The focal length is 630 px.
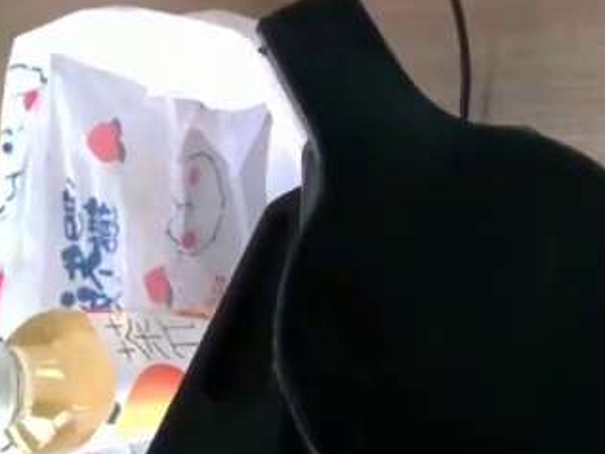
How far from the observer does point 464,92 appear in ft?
1.161

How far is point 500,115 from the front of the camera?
0.339 metres

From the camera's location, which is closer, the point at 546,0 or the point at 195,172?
the point at 546,0

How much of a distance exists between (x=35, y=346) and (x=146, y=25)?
200 millimetres

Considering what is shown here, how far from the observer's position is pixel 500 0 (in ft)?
1.167

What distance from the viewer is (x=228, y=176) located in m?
0.446

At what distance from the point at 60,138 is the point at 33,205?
50 millimetres

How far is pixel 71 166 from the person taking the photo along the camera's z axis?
1.389ft

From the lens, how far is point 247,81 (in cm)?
37.9

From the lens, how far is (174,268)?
453 millimetres

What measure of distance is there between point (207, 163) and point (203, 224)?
0.044 meters

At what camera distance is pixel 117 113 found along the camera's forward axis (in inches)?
17.10

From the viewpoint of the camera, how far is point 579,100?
0.317 m

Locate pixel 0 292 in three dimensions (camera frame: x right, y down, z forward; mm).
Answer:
(-177, 39, 378)

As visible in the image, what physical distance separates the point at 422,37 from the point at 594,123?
0.404 feet

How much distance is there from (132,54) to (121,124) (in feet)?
0.209

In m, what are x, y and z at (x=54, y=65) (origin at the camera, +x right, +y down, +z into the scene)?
(-0.156, -0.102, 0.407)

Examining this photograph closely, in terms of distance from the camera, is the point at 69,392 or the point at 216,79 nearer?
the point at 69,392

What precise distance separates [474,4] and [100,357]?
28.4 centimetres

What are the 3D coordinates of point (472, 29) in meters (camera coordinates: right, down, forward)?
(0.100, -0.116, 0.361)
